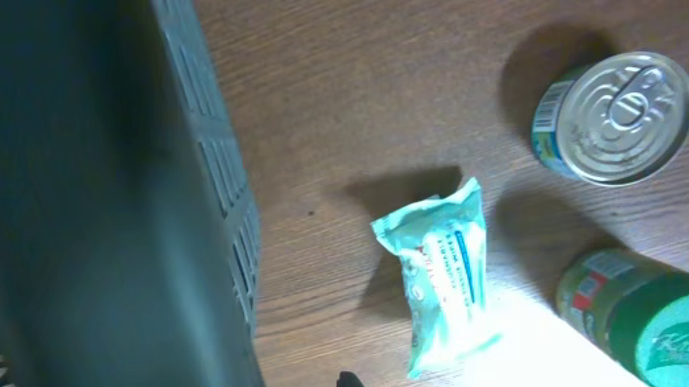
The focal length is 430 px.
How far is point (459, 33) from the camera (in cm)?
27.2
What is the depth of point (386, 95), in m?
0.28
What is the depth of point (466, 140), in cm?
28.8
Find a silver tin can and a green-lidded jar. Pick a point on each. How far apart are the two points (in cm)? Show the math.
Silver tin can: at (611, 116), depth ≈ 24.9 cm
Green-lidded jar: at (642, 324), depth ≈ 22.9 cm
Gap across the image ≈ 11.7 cm
Depth gap = 24.9 - 22.9 = 2.0 cm
Total distance = sqrt(gap across the image^2 + depth gap^2) = sqrt(11.7^2 + 2.0^2) = 11.9 cm
